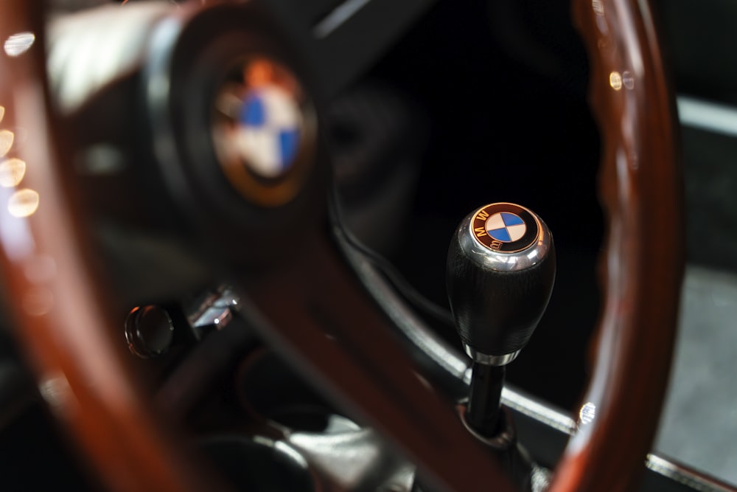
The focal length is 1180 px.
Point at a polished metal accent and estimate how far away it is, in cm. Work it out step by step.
Location: (505, 258)
Edge pixels: (460, 245), (549, 250)
Size in the image = √((549 − 460)² + (250 − 245)²) = 89 px
Actual size ≈ 4.1 cm
Distance from the camera = focal length × actual size / size in the image = 1180 × 4.1 / 89 = 54.4 cm
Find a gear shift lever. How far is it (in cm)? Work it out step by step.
Location: (497, 296)
Edge pixels: (480, 433), (508, 205)
Size in the image = √((508 − 480)² + (433 − 205)²) = 230 px
Actual size ≈ 10.7 cm
Distance from the camera = focal length × actual size / size in the image = 1180 × 10.7 / 230 = 54.9 cm
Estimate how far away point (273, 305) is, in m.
0.460
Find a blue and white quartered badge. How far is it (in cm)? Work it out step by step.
Location: (268, 130)
Edge pixels: (267, 177), (268, 84)
Size in the image = √((268 − 267)² + (177 − 84)²) = 93 px
Actual size ≈ 3.6 cm
Distance from the camera = focal length × actual size / size in the image = 1180 × 3.6 / 93 = 45.7 cm
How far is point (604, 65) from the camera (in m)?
0.561
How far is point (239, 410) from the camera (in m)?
0.698
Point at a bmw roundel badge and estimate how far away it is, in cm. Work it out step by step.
Location: (505, 227)
Edge pixels: (471, 223), (538, 231)
Size in the image = √((538 − 471)² + (231 − 223)²) = 67 px
Actual size ≈ 3.1 cm
Distance from the camera = focal length × actual size / size in the image = 1180 × 3.1 / 67 = 54.6 cm
